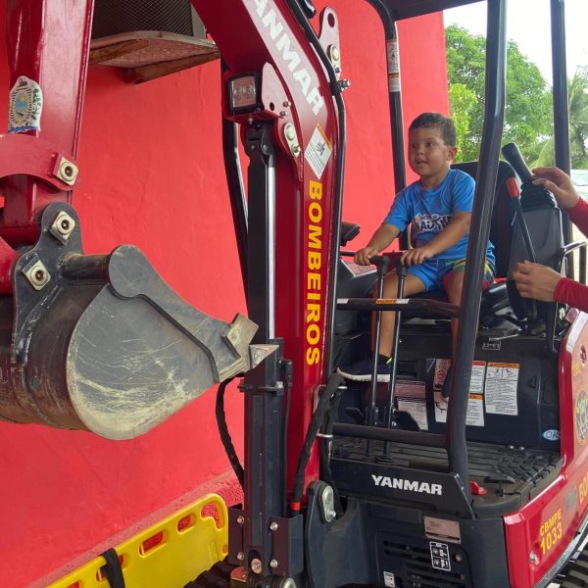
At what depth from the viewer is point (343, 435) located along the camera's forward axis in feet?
7.43

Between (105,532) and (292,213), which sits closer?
(292,213)

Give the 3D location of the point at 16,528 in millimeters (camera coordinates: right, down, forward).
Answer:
(-1079, 911, 2719)

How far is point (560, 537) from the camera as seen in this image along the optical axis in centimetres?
251

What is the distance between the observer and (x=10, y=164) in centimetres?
121

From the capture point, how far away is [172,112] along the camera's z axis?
3.45m

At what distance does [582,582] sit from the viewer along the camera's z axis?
2420mm

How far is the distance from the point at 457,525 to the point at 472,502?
90mm

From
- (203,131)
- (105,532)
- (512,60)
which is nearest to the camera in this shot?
(105,532)

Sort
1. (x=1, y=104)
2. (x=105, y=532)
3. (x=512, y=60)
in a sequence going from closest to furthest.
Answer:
(x=1, y=104)
(x=105, y=532)
(x=512, y=60)

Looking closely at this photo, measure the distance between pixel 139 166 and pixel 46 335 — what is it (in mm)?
2192

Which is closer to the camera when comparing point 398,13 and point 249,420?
point 249,420

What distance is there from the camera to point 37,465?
2.80m

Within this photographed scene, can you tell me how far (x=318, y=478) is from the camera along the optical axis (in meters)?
2.20

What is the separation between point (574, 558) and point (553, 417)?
20.8 inches

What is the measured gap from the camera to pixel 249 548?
200cm

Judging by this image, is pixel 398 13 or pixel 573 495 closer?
pixel 573 495

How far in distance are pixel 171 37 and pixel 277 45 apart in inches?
31.2

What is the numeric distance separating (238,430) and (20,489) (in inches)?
58.1

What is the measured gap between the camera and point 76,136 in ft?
4.48

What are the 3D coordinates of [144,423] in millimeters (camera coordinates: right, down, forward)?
(-274, 238, 1286)

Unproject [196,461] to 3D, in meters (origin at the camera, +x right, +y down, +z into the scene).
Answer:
(-0.50, 0.86, 3.62)

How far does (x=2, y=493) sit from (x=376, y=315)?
1.58 metres
